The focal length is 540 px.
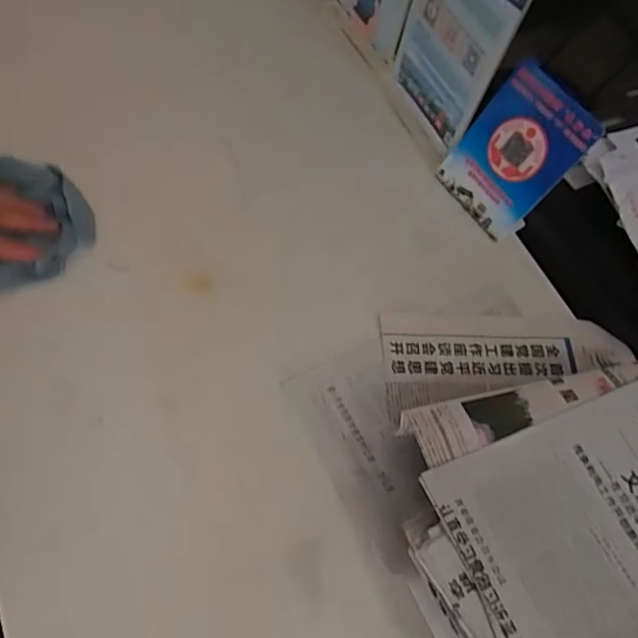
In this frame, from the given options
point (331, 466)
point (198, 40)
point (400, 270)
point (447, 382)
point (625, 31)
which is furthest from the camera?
point (625, 31)

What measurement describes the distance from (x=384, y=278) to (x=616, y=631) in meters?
0.362

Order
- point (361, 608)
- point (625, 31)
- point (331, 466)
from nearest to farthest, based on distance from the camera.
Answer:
point (361, 608)
point (331, 466)
point (625, 31)

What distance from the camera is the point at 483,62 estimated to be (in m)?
0.557

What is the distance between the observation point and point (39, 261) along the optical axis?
0.520 m

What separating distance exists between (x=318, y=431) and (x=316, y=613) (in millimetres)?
146

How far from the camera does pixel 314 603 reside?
42.6 centimetres

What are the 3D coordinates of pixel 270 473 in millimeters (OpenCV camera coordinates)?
(-43, 136, 474)

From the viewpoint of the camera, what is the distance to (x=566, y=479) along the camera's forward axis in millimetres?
430

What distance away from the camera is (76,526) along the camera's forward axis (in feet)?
1.452

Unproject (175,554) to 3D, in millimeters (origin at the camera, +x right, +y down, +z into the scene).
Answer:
(-119, 195, 443)

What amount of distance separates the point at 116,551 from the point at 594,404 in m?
0.421

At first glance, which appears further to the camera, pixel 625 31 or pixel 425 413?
pixel 625 31

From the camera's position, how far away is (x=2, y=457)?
0.449 m

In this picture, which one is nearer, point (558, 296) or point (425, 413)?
point (425, 413)

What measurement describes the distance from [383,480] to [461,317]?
0.634 feet

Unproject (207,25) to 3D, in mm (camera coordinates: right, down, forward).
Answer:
(-241, -632, 1155)

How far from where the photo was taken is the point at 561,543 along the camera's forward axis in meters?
0.401

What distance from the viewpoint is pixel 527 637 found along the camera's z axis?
0.358 meters

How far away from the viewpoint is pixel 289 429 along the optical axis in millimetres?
491

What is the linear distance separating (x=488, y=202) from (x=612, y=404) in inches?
10.42

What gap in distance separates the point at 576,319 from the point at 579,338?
0.079ft

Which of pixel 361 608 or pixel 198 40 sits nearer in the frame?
pixel 361 608
